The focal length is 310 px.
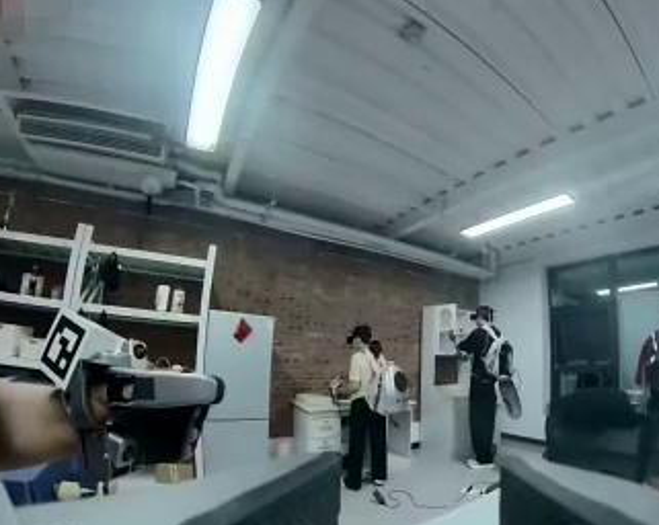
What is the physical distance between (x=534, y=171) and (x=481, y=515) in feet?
7.911

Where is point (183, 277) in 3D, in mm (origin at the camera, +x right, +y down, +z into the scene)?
(-1406, 123, 3011)

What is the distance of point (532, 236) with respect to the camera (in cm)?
366.8

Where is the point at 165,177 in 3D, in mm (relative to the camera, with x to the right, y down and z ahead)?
(-1424, -739, 2669)

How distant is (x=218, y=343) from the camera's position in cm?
240.9

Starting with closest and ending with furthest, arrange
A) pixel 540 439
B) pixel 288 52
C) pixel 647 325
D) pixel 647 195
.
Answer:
pixel 288 52 → pixel 647 195 → pixel 647 325 → pixel 540 439

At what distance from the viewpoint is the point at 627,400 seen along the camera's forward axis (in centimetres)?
81.4

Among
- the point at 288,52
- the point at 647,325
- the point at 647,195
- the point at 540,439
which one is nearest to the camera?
the point at 288,52

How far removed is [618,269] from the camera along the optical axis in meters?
2.907

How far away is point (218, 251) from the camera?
321.2cm

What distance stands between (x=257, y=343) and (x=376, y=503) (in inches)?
64.82

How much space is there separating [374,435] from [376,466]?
0.308m

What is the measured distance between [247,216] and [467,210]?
2359 millimetres

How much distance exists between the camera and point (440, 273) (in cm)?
438.4

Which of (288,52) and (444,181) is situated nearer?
(288,52)

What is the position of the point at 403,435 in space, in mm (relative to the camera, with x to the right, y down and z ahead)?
(736, 1898, 2989)

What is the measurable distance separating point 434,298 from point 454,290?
473 millimetres

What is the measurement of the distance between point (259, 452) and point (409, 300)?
261.4cm

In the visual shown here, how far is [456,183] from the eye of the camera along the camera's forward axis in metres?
2.851

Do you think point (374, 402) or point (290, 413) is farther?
point (290, 413)

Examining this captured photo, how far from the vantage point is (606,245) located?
2862 mm

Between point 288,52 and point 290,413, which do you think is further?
point 290,413

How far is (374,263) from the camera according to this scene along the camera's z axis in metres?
3.935
